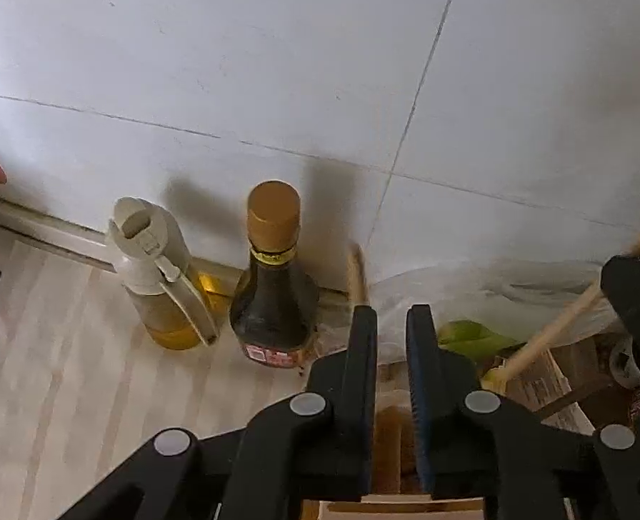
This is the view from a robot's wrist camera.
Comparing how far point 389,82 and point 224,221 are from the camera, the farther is point 224,221.
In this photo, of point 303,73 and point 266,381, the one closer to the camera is point 303,73.
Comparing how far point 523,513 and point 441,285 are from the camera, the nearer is point 523,513.
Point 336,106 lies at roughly 23.9 centimetres from the camera.
